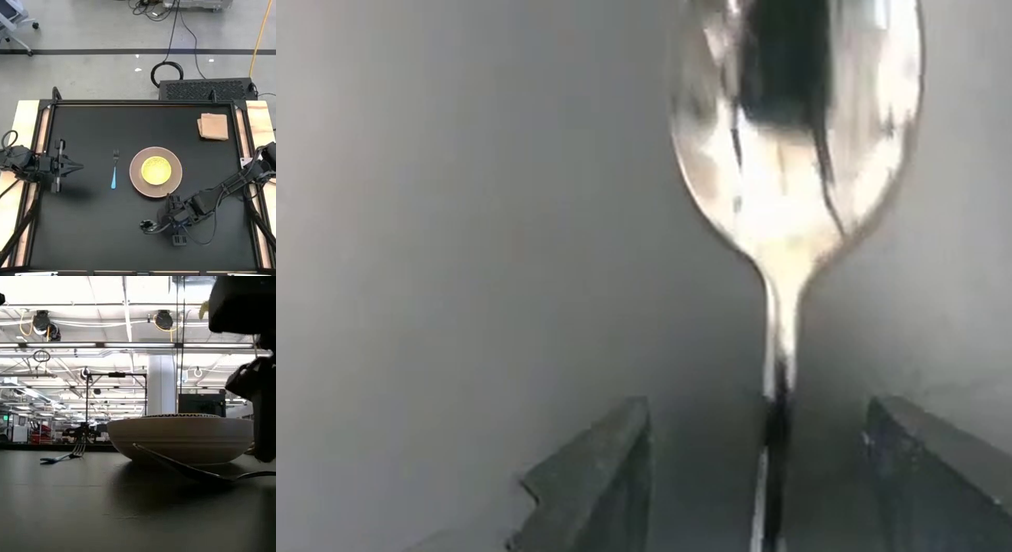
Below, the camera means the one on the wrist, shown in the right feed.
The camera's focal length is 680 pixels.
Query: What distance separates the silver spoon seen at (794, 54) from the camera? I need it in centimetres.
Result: about 12.4 centimetres
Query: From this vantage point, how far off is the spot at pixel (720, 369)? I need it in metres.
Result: about 0.126 metres
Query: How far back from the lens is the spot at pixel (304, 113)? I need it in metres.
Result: about 0.154 metres
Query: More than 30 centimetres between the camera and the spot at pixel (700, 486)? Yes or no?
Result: no
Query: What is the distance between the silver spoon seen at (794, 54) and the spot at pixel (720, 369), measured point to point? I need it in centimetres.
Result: about 6.0 centimetres
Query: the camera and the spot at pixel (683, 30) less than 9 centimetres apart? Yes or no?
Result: no
